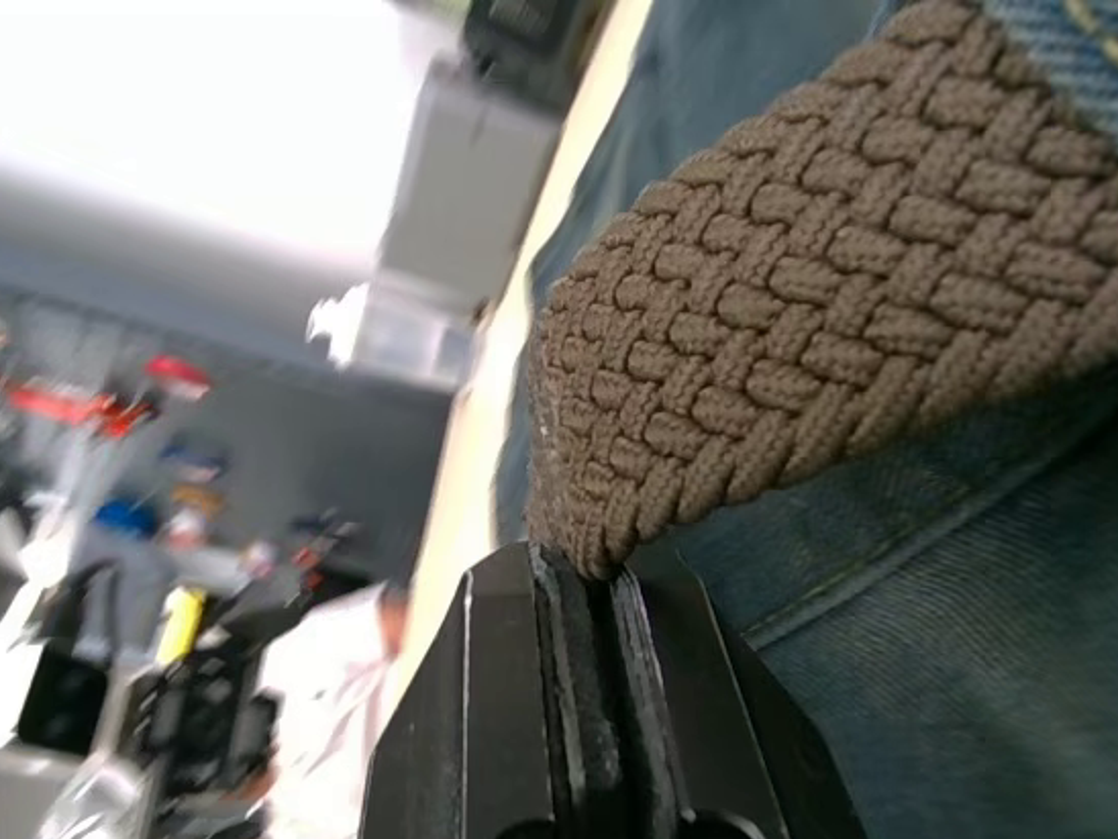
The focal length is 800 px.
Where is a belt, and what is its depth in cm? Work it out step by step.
Location: (835, 305)
Opposite edges: (530, 385), (1113, 143)
Span in pixels = √((1113 − 530)² + (385 − 143)²) = 631 px
True span ≈ 5.6 cm
Distance = focal length × true span / span in pixels = 800 × 5.6 / 631 = 7.1 cm
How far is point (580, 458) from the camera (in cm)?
7.9
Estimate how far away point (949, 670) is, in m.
0.126
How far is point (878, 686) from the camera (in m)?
0.139
